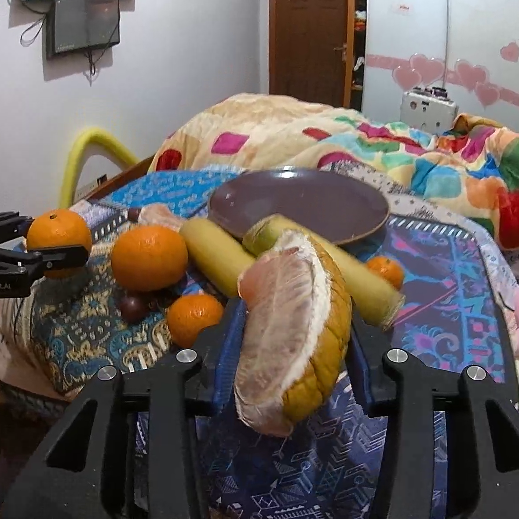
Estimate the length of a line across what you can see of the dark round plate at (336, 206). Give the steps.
Real size ≈ 19.1 cm
Edges: (209, 199), (388, 210)
Size in pixels = √((388 − 209)² + (210 − 199)²) = 179 px
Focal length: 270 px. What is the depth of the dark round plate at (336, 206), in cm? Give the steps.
Depth = focal length × real size / size in pixels = 270 × 19.1 / 179 = 28.8 cm
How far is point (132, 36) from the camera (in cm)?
99.8
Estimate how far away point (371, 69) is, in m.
1.683
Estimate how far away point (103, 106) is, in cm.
102.2
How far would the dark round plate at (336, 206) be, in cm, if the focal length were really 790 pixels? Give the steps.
Depth = focal length × real size / size in pixels = 790 × 19.1 / 179 = 84.3 cm
